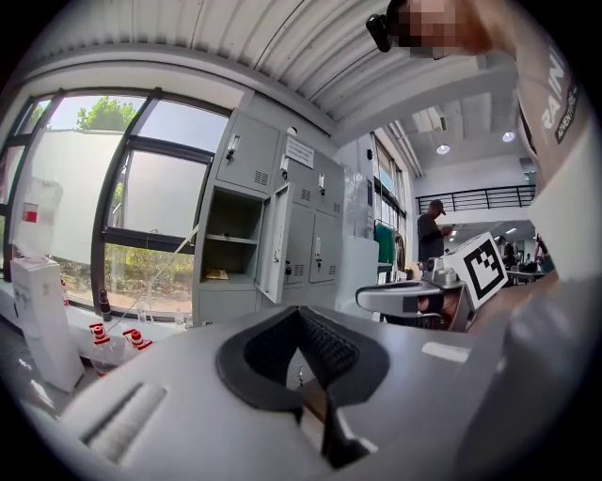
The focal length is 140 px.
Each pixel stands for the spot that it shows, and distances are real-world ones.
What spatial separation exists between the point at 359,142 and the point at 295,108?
5.081ft

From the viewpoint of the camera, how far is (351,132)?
155.7 centimetres

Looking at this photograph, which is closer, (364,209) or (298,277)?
(298,277)

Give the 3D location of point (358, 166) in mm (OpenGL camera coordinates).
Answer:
(1004, 1237, -2163)

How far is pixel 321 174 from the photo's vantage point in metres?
0.925

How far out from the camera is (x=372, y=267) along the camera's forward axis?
48.52 inches

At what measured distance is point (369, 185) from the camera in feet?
7.524

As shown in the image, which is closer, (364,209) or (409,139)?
(364,209)

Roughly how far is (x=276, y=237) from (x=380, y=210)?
338.4cm

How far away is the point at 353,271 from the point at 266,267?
0.759 m

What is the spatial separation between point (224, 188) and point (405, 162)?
689.4cm

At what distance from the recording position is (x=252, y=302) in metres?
0.633

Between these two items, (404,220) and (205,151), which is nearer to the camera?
(205,151)

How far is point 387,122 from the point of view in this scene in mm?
1237

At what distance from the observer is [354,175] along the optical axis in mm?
1218

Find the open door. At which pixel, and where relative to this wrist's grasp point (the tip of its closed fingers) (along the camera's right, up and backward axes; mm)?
(276, 243), offset (-96, 36, -411)

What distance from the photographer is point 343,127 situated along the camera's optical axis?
1563mm

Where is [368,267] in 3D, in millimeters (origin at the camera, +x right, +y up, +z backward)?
(616, -255, -1193)
